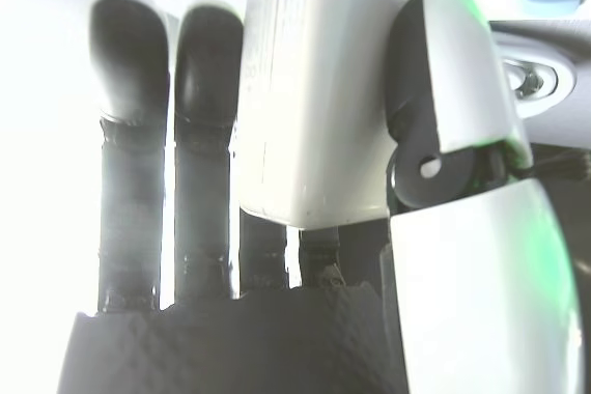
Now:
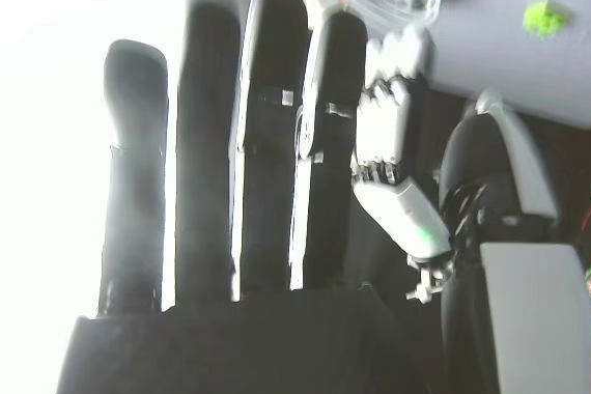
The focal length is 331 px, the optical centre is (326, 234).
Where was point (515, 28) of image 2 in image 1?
out of view
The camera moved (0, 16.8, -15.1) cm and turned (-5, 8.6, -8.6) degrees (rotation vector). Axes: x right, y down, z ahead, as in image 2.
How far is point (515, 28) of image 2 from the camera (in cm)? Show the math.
Match in image 1: out of view, so can't triangulate
Depth ≈ 40.1 cm
